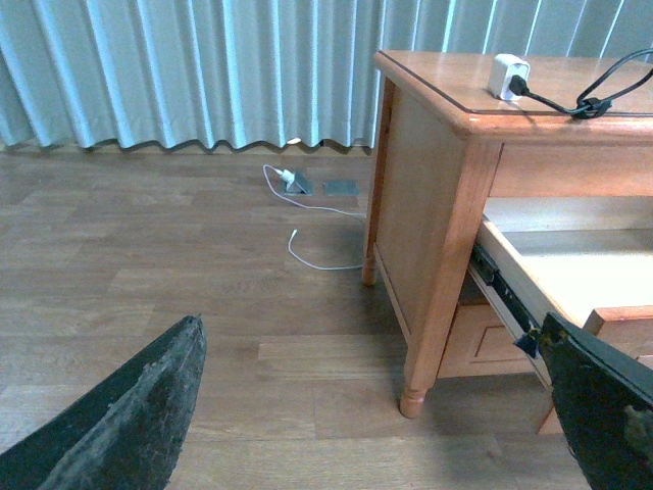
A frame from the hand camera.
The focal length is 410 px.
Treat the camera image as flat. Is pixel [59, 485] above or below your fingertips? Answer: Below.
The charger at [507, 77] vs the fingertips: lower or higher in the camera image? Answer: Higher.
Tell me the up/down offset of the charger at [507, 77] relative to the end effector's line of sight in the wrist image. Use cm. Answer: 1.5 cm up.
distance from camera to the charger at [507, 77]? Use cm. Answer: 40.6 cm.
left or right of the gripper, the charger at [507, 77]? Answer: Right.
